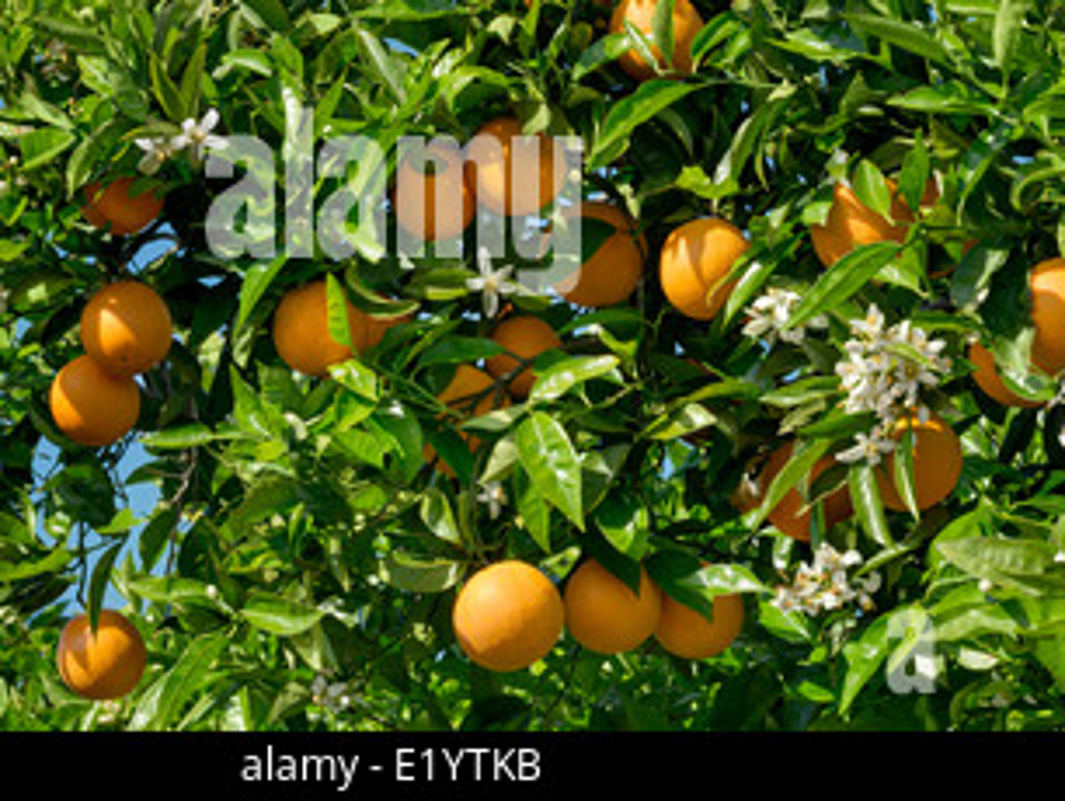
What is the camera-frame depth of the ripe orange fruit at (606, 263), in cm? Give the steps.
Edge pixels: (613, 205), (589, 308)
Actual span across the view: about 20.1 cm
Apparent span = sqrt((613 - 589)^2 + (308 - 205)^2) = 106 px
Focal length: about 1670 px
Depth = focal length * actual span / apparent span = 1670 * 20.1 / 106 = 316.7 cm
